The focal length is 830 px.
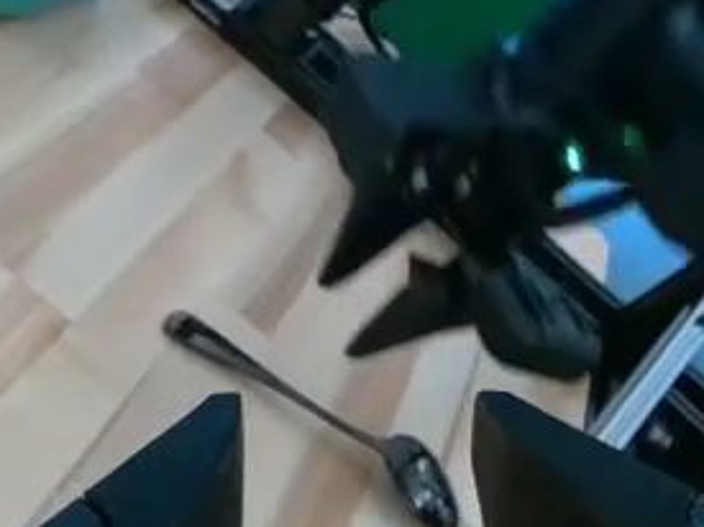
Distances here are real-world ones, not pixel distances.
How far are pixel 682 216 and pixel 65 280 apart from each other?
28.7 cm

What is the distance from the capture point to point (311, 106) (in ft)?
2.07

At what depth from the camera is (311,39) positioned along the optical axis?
2.083 ft

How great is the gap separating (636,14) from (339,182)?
12.92 inches

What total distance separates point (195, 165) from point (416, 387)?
198 millimetres

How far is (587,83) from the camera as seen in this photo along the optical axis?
311 mm

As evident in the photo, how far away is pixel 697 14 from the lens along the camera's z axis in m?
0.28

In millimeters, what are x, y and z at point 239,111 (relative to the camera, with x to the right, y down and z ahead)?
(-81, -107, 582)

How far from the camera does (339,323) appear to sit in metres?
0.52

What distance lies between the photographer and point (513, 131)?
0.32 m

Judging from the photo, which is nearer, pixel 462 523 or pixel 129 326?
pixel 129 326

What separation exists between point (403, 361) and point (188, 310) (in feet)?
0.50

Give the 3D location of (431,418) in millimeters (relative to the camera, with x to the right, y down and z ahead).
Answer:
(48, 97, 520)

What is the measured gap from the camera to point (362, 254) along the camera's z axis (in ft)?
1.36

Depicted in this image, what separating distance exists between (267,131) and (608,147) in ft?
1.04

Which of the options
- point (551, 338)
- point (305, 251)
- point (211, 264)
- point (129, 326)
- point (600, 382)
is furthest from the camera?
point (600, 382)

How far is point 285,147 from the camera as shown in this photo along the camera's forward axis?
592 millimetres

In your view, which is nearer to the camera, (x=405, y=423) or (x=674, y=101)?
(x=674, y=101)

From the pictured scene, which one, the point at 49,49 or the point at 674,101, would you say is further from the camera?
the point at 49,49

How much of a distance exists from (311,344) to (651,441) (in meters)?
0.35

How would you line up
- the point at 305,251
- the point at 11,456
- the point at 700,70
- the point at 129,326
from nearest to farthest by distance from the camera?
the point at 700,70
the point at 11,456
the point at 129,326
the point at 305,251

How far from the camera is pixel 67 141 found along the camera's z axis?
46.4cm

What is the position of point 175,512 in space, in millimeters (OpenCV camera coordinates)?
(-15, 21, 70)
